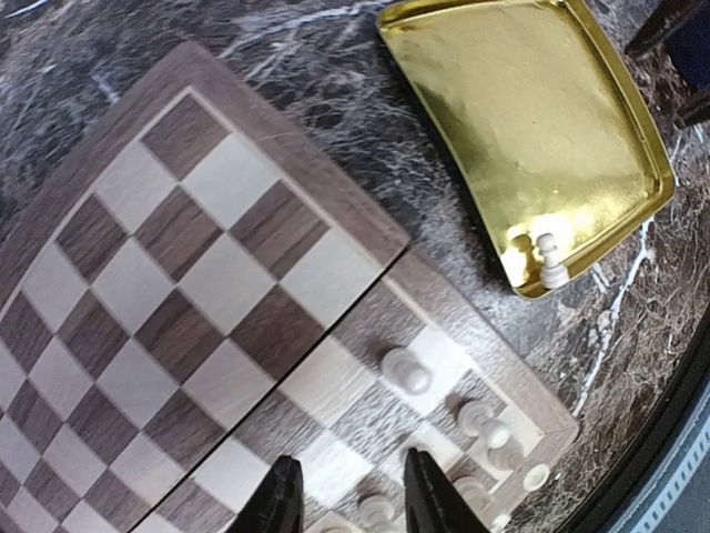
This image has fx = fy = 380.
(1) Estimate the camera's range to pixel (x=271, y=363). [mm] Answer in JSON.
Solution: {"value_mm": 149}
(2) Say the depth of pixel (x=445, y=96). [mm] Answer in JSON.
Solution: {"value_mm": 186}
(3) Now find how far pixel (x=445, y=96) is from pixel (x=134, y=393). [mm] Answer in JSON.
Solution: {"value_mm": 211}
